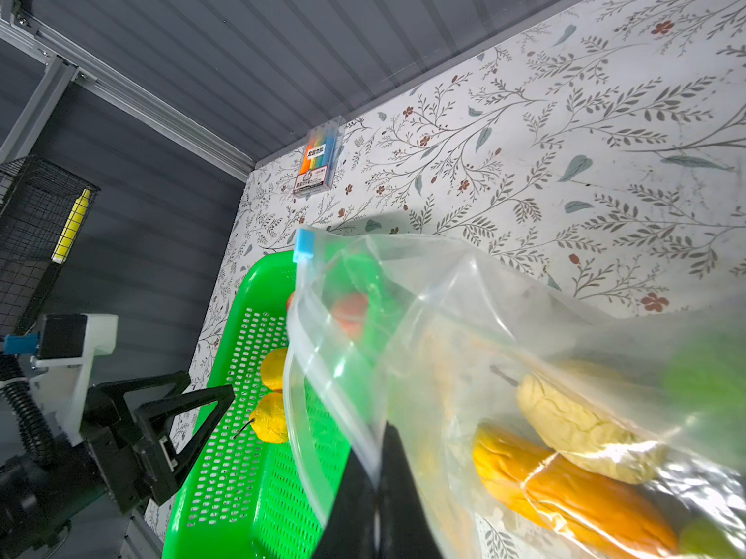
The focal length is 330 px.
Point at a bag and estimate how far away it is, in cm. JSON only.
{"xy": [548, 451], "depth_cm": 21.2}
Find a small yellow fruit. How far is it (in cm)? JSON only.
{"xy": [273, 365], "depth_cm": 43.8}
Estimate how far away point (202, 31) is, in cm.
54.8
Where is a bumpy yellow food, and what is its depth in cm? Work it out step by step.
Position in the image: (600, 447)
Edge pixels: (570, 461), (597, 413)
Span in the image = √((597 − 570)² + (461 − 413)²) = 55 px
Physical span ≈ 3.1 cm
Depth = focal length × physical span / span in the image = 330 × 3.1 / 55 = 18.6 cm
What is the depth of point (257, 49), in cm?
56.6
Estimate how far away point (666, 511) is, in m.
0.179
